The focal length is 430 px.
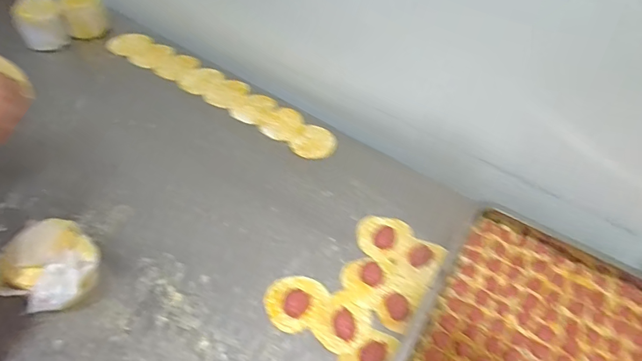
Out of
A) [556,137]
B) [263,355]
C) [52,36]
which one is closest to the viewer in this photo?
[263,355]

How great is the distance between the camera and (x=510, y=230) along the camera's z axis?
0.660m

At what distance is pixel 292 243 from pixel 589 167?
1.776 ft

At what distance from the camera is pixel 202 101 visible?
2.788ft

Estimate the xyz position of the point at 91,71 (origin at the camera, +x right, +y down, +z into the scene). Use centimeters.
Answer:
(-47.8, -22.7, 89.4)

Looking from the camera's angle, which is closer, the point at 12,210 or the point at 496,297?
the point at 496,297

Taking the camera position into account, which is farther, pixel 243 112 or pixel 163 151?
pixel 243 112

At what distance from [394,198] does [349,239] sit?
0.115m

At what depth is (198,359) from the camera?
54.4cm

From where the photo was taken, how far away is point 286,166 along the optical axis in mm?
746

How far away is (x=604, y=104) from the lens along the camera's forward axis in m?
0.756

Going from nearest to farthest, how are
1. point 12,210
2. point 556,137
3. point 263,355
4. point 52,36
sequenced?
1. point 263,355
2. point 12,210
3. point 556,137
4. point 52,36

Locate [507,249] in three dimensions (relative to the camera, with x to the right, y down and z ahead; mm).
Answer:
(277, 102, 636)

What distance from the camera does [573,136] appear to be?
791 mm

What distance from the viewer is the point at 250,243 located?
25.36 inches

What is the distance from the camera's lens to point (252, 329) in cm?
57.0

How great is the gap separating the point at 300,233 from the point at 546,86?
0.565m

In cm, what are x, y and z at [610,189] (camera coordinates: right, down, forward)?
(49.2, 1.5, 73.1)

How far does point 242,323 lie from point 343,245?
0.188m

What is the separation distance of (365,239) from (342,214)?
63mm

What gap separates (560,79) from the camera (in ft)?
2.697

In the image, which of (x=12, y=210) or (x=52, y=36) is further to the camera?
(x=52, y=36)

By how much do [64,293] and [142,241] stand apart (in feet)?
0.463
